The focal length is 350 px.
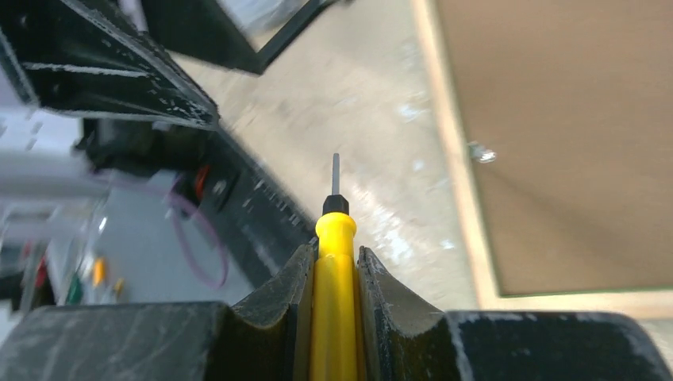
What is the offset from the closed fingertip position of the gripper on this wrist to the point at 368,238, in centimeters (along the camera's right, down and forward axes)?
(2.6, 1.4, 17.2)

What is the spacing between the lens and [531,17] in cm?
23.4

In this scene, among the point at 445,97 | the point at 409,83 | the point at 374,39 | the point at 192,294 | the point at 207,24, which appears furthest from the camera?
the point at 192,294

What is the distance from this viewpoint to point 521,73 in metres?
0.24

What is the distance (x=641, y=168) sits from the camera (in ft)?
0.64

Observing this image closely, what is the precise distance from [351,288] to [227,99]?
1.350 feet

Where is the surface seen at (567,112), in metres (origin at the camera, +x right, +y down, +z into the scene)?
(0.144, -0.053, 0.219)

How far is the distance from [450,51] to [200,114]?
0.20 metres

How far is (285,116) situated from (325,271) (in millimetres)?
299

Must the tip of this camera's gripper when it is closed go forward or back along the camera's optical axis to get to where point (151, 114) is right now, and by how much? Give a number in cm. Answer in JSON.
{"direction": "forward", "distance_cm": 2.0}

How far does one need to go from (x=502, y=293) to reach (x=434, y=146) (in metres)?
0.12

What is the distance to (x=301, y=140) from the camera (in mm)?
378

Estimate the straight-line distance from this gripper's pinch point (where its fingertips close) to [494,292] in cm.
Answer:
14.7

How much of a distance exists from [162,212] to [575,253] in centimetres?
56.9

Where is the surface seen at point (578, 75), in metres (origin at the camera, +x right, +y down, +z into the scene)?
(0.149, -0.076, 0.216)

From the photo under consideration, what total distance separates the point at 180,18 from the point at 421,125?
191 mm

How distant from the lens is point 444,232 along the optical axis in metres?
0.28

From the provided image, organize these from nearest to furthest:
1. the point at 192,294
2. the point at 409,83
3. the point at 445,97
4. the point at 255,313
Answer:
the point at 255,313, the point at 445,97, the point at 409,83, the point at 192,294

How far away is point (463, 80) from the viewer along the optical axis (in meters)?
0.26

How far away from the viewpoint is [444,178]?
277 mm

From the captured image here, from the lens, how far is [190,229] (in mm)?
515

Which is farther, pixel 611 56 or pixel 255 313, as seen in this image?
pixel 611 56

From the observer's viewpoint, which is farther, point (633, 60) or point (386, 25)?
point (386, 25)

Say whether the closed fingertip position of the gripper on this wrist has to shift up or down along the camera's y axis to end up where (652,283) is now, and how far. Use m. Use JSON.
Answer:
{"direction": "down", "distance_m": 0.024}

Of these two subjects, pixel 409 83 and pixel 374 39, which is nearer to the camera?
pixel 409 83

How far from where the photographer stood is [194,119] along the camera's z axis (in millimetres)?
168

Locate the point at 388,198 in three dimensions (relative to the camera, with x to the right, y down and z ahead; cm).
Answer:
(4.1, 0.3, 30.9)
